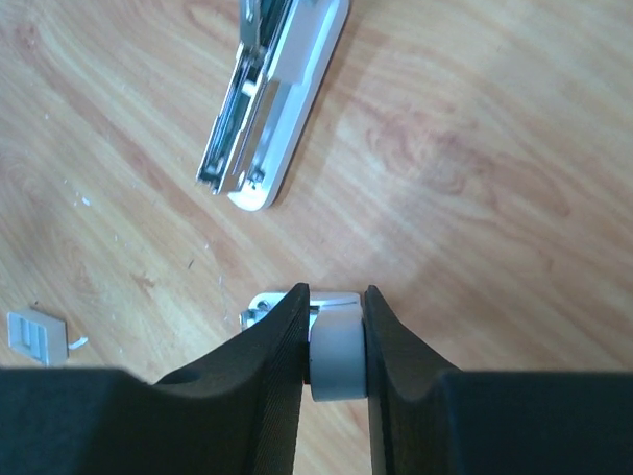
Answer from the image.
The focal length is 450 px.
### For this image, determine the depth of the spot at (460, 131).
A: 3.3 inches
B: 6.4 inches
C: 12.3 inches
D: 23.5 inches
B: 6.4 inches

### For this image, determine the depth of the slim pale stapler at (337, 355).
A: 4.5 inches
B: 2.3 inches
A: 4.5 inches

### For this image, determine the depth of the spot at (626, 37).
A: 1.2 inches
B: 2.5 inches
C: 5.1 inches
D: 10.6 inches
C: 5.1 inches

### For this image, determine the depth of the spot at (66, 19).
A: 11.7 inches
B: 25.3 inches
A: 11.7 inches

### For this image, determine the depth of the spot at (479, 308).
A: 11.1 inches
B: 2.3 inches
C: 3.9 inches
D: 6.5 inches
D: 6.5 inches

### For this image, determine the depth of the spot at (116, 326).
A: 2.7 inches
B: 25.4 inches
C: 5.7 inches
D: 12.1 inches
D: 12.1 inches

